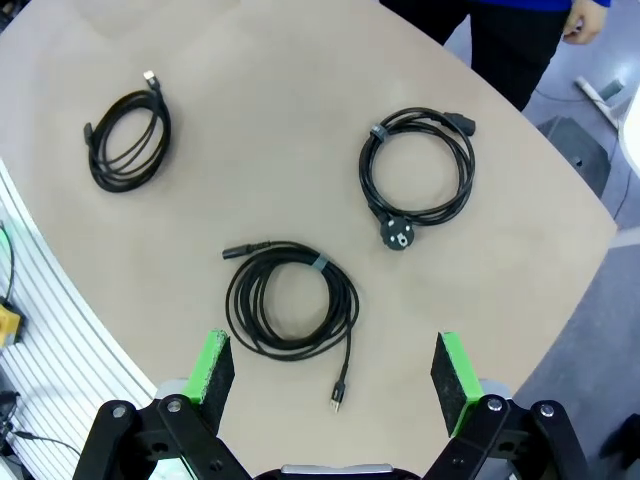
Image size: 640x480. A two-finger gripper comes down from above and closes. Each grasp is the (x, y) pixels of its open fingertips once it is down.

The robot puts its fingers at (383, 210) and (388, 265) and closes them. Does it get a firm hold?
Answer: Yes

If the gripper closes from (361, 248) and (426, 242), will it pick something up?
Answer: Yes

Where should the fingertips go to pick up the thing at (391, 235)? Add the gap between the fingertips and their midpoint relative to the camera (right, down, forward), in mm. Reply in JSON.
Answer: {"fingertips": [[359, 240], [426, 232]], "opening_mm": 78, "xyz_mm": [83, -12, 408]}

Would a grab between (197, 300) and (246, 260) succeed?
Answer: No

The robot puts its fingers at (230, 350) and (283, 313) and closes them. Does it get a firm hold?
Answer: Yes

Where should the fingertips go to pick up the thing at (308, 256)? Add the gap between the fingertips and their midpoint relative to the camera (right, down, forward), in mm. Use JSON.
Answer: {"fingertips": [[265, 231], [282, 280]], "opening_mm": 61, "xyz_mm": [-53, 10, 413]}

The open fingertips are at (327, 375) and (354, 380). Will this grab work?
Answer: Yes

